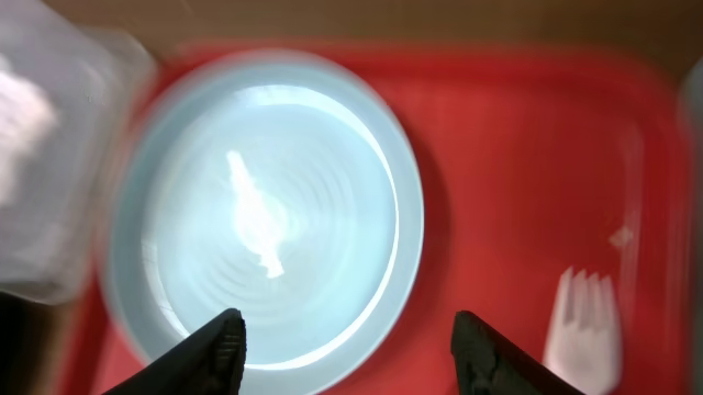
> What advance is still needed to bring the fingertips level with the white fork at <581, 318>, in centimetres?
About 4.7 centimetres.
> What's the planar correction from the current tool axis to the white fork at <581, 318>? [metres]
Move the gripper 0.102 metres right and 0.042 metres down.
